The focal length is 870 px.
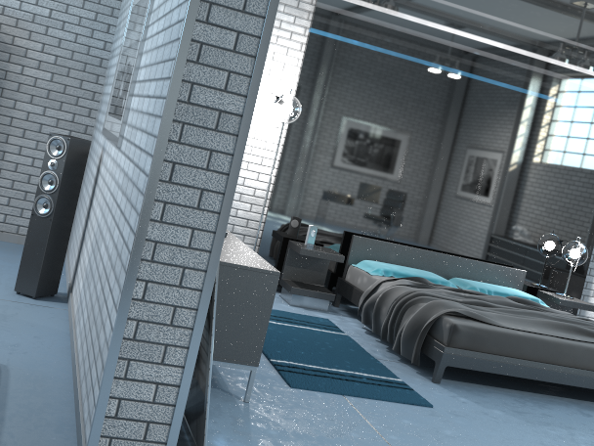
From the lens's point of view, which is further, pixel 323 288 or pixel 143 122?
pixel 323 288

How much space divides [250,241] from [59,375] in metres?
3.77

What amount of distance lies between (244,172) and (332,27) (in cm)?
150

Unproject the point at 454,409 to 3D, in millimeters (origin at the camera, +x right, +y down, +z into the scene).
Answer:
(949, 1117, 5216)

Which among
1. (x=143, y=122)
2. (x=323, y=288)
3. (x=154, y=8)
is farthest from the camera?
(x=323, y=288)

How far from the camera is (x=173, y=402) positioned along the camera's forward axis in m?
3.20

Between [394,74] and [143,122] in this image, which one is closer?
[143,122]

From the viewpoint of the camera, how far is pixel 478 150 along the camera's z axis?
321 inches

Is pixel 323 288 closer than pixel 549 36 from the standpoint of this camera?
Yes

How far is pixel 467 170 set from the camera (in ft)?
26.8

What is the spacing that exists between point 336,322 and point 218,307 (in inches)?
115

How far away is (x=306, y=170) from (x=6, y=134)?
253cm

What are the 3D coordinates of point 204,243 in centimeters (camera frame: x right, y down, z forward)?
(-33, 7, 314)

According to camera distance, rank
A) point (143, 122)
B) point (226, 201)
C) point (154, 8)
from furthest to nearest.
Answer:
point (154, 8) → point (143, 122) → point (226, 201)

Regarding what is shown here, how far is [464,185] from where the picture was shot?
26.8 feet

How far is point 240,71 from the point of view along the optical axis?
309 cm

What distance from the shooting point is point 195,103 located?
3.06m

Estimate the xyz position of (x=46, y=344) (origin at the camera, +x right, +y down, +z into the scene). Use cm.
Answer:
(-131, 64, 464)

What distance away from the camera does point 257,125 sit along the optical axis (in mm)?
7716

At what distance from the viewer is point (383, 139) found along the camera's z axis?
25.9ft

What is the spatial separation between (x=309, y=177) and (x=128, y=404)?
478 cm

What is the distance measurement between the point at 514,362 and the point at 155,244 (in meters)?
3.51

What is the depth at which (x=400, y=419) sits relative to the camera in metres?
4.75
